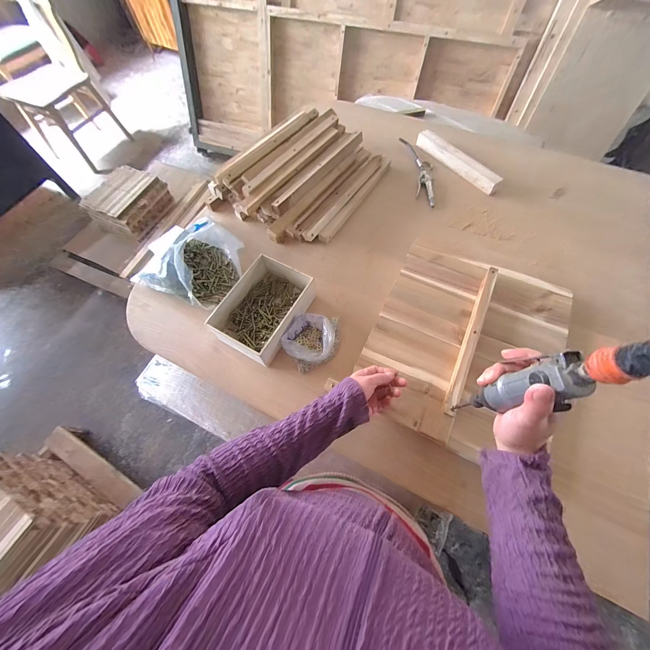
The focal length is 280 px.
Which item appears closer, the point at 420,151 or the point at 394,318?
the point at 394,318

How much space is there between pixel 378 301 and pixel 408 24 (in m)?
1.55

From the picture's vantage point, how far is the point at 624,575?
0.42 m

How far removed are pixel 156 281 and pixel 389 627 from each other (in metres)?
0.67

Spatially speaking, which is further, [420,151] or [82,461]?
[82,461]

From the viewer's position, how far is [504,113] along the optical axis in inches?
54.93

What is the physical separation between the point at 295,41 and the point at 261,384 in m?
1.95

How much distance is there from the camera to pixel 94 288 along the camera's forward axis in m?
1.63

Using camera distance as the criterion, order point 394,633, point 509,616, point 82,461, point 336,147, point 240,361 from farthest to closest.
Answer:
point 82,461 → point 336,147 → point 240,361 → point 509,616 → point 394,633

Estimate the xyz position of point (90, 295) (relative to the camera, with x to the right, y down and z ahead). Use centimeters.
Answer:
(-135.1, -17.1, 162.0)

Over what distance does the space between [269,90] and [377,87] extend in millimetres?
678

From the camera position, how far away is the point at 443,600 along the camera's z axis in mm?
225

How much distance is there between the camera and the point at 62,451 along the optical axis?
1154mm

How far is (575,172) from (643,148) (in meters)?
1.72

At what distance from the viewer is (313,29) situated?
4.870ft

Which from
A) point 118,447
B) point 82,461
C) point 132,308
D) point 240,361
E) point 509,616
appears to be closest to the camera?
point 509,616

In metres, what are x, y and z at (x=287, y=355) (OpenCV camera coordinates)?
(-0.075, 0.062, 0.565)

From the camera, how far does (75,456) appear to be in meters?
1.15

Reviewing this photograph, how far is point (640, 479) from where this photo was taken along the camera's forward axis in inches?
17.82

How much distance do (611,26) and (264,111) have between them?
1669 mm

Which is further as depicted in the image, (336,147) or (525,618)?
(336,147)

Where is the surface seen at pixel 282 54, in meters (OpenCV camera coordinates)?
(-0.245, -1.547, 1.606)

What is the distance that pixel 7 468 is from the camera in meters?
0.86
